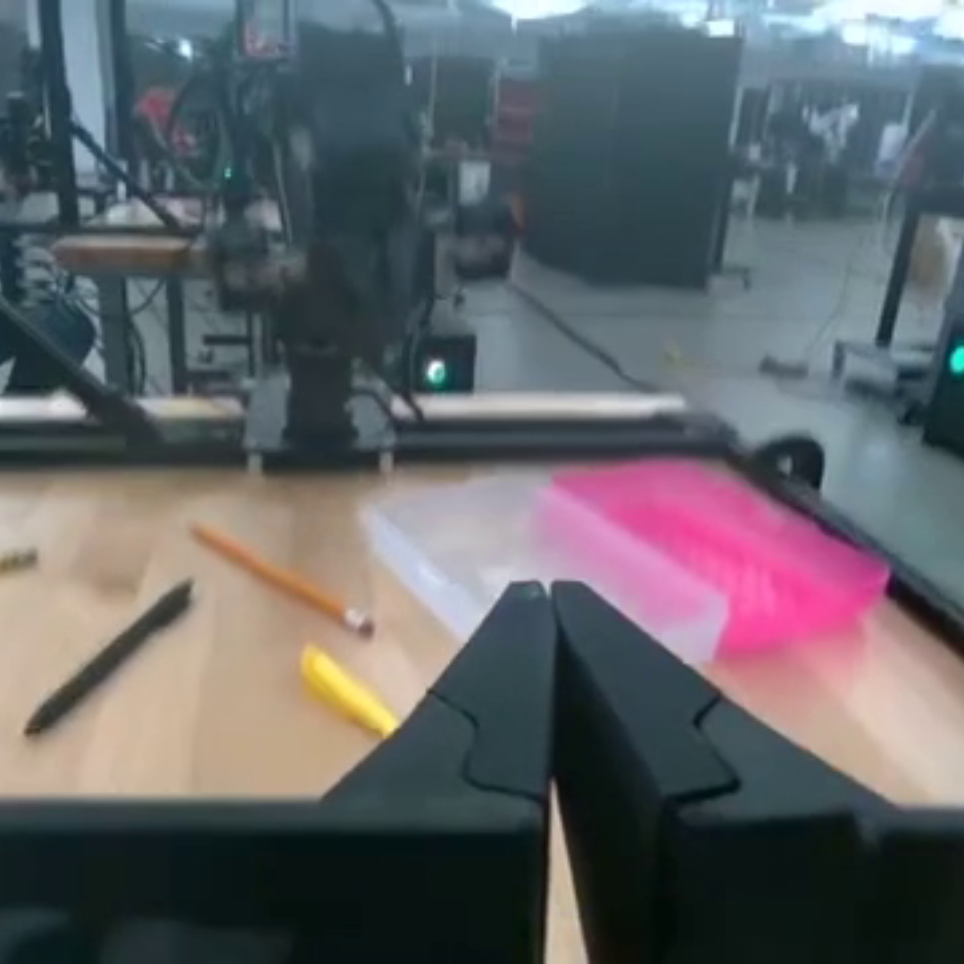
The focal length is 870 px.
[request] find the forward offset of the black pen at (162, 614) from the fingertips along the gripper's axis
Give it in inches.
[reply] 13 in
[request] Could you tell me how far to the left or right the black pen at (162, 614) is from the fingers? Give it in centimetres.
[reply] 18 cm left
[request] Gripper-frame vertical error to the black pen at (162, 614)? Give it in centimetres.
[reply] 19 cm down
